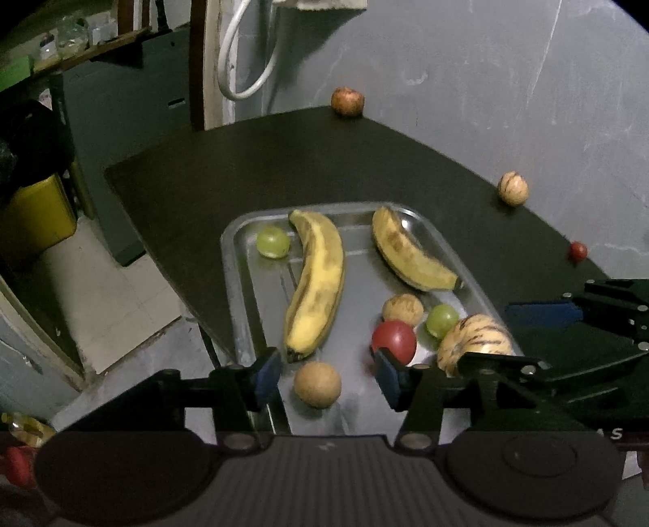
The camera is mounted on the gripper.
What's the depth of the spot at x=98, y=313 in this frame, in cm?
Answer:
I'd estimate 93.8 cm.
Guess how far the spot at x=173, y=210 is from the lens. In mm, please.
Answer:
273 mm from the camera.
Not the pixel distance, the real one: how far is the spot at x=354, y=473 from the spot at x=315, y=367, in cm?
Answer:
Looks like 11.4 cm.
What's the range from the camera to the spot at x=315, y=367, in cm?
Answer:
Roughly 16.2 cm.
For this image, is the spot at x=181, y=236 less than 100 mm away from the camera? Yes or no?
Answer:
No.
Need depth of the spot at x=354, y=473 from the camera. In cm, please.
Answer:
The spot at x=354, y=473 sits about 4.9 cm away.
